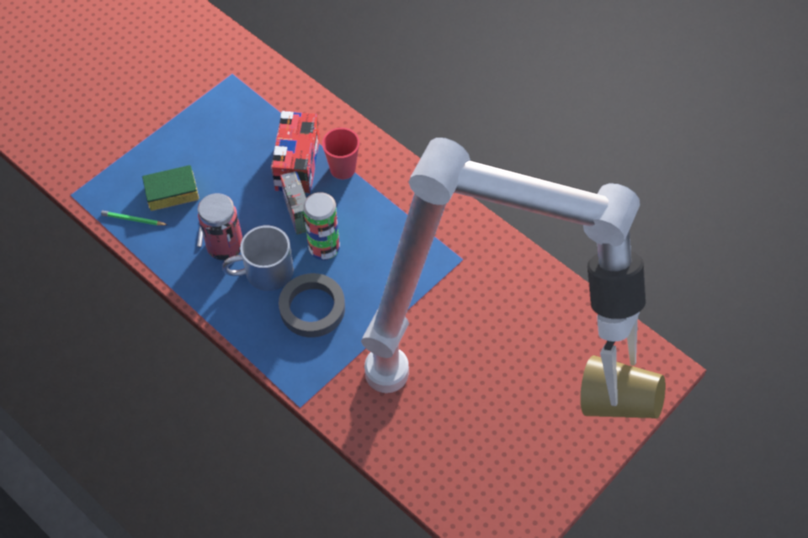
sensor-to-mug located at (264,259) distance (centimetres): 208
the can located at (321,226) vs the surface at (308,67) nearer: can located at (321,226)
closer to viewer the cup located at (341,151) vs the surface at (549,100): cup located at (341,151)
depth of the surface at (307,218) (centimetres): 198
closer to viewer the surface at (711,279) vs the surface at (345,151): surface at (345,151)
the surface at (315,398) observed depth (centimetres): 195
